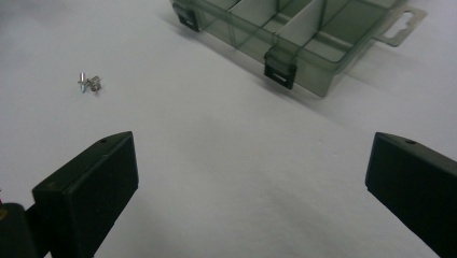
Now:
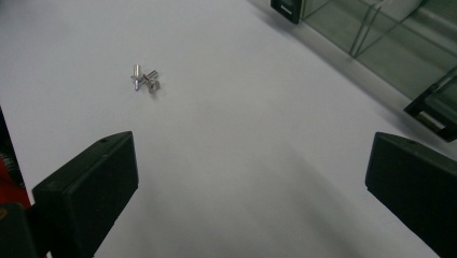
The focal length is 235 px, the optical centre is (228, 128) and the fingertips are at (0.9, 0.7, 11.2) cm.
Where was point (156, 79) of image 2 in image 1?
[98, 82]
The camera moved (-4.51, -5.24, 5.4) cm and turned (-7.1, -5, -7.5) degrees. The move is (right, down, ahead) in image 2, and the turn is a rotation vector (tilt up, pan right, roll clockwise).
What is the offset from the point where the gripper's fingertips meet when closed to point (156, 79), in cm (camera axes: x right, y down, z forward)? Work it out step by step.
Match in image 1: (98, 82)
Lens distortion: small
With the camera's turn undone = (98, 82) rotated by (7.1, 5, 7.5) degrees = (128, 38)
Shift in y = 38 − 79 = -41 px
Pixels from centre = 38 − 128 = -90 px
Depth = (focal length × move down − pixels from centre × move ahead) ÷ shift = (235 × (-5.24) − (-90) × 5.4) ÷ (-41) = (-1231.4 − (-486)) ÷ (-41) = -745.4 ÷ (-41) = 18.2 cm
Right of the camera = (x − centre x) × depth ÷ focal length = (156 − 228) × 18.2 ÷ 235 = -5.6 cm
Down from the camera = (y − centre y) × depth ÷ focal length = (79 − 128) × 18.2 ÷ 235 = -3.8 cm
Offset = (right, down, depth) − fingertips = (-5.6, -3.8, 18.2) − (0.9, 0.7, 11.2) = (-6.5, -4.5, 7.0) cm
Between the fingers? no
